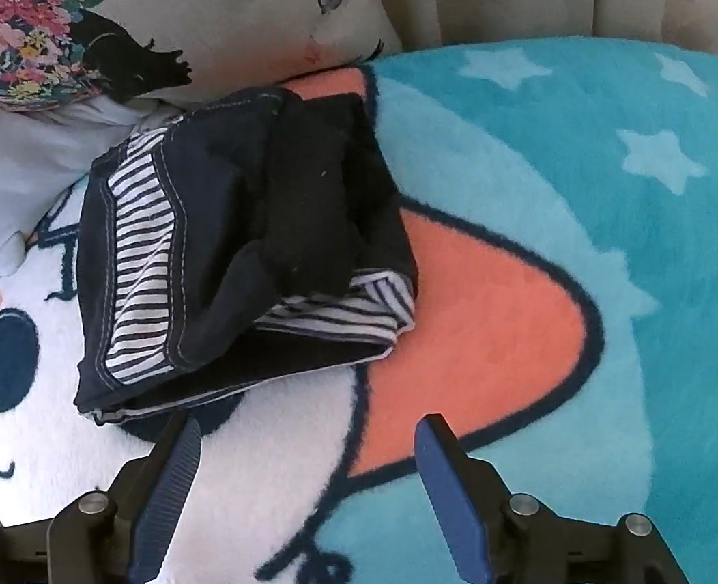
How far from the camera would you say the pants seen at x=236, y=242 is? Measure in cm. 15.9
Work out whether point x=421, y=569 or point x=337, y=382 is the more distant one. point x=337, y=382
